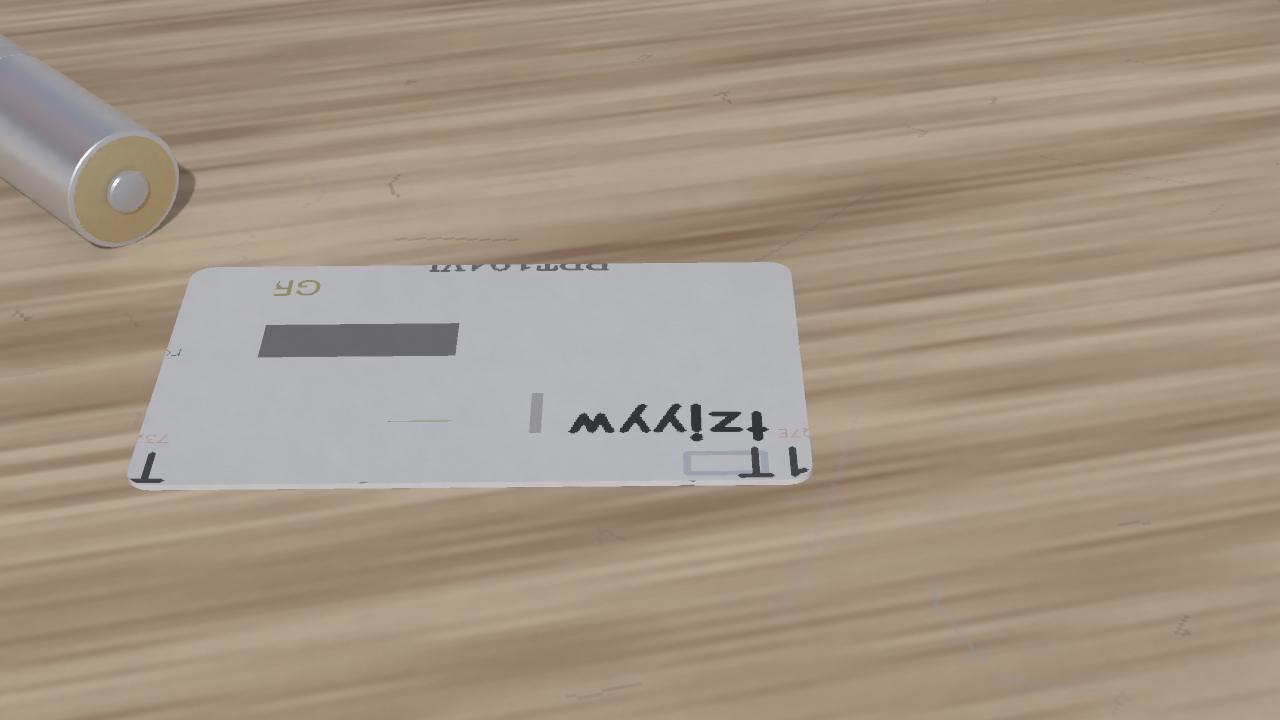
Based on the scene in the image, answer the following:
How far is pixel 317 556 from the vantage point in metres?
0.275

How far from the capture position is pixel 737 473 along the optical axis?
0.287 meters

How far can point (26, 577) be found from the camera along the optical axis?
0.893ft

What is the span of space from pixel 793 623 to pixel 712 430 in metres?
0.039

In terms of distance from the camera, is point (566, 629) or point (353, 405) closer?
point (566, 629)

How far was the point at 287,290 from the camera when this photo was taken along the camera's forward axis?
12.85 inches

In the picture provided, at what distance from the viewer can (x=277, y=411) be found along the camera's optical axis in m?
0.300

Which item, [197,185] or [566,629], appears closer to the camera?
[566,629]

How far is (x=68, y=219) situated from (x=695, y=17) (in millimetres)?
125

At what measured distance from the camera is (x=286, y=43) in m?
0.399

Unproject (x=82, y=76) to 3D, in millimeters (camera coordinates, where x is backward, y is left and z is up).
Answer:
(-389, 94, 48)

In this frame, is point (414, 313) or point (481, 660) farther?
point (414, 313)

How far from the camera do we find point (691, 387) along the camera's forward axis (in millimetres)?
304

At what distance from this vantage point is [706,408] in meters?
0.300

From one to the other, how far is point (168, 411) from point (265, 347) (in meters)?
0.019

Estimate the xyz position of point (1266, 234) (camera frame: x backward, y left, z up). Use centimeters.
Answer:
(-33.9, -9.2, 1.8)
